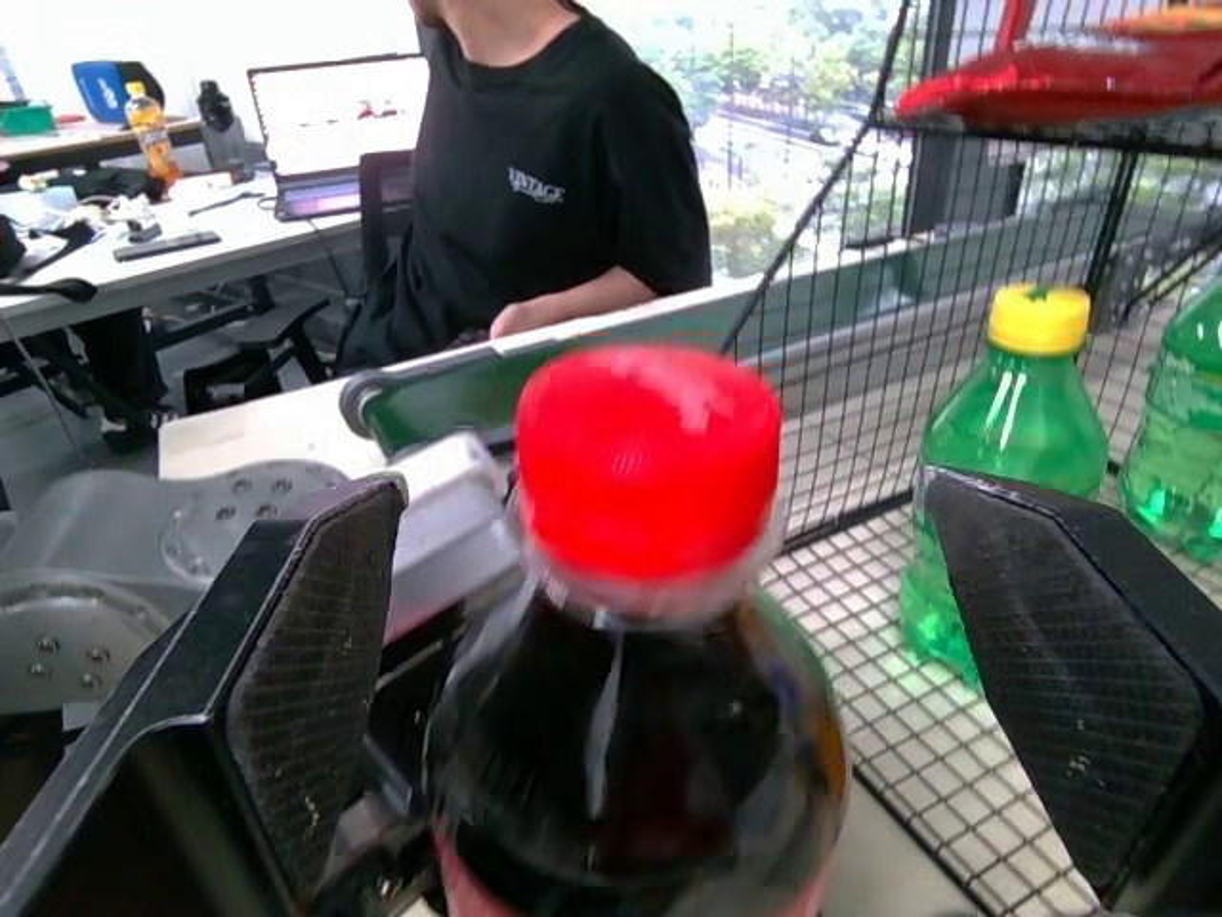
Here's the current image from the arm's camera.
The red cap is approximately 2.7 centimetres in width.
